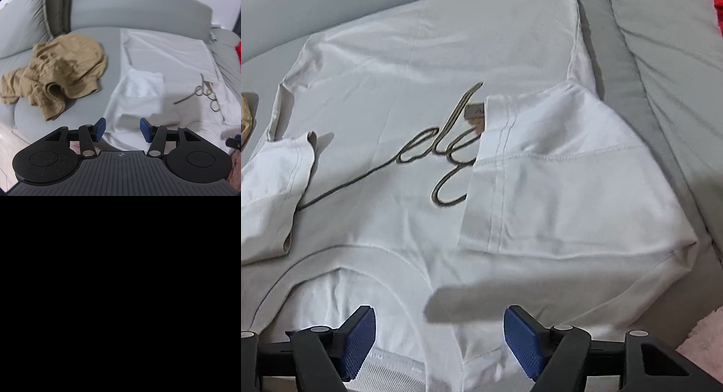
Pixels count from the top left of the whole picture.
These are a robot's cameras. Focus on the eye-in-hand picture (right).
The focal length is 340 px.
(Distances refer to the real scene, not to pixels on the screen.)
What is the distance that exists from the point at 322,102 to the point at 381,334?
1.025 ft

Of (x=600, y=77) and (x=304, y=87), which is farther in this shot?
(x=304, y=87)

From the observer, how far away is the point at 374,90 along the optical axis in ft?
1.193

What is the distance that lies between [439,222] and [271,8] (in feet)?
2.247

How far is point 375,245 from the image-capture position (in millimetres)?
214

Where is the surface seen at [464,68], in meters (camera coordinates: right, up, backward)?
(-0.016, 0.137, -0.351)

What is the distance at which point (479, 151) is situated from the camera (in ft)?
0.795

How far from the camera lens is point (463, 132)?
27.9 cm

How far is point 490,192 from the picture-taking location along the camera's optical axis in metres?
0.214

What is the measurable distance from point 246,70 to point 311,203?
549mm

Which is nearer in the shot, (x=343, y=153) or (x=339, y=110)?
(x=343, y=153)

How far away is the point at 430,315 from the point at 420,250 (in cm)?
4.3

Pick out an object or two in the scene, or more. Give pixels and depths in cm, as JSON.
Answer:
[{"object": "white T-shirt", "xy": [413, 57], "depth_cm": 39.3}]

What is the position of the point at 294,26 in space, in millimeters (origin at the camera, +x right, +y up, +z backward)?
(-378, 371, -585)

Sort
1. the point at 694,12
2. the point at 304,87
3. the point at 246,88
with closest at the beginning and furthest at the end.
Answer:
the point at 694,12 < the point at 304,87 < the point at 246,88

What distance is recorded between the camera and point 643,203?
0.623 feet

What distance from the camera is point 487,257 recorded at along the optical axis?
0.194 metres

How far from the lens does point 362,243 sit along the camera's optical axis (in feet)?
0.713
